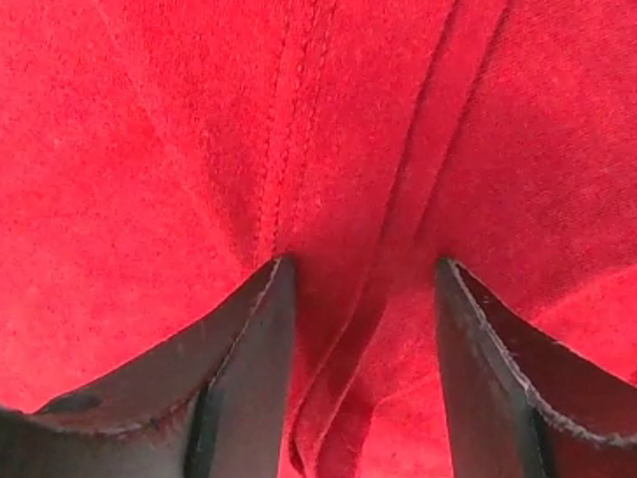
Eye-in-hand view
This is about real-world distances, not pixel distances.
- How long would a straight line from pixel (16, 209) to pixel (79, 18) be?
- Approximately 2.0 in.
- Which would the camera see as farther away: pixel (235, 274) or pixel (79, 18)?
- My answer is pixel (235, 274).
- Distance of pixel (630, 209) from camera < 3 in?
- no
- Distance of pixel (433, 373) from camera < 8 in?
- yes
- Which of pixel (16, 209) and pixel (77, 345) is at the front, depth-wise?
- Pixel (16, 209) is nearer.
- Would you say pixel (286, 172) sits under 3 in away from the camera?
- no
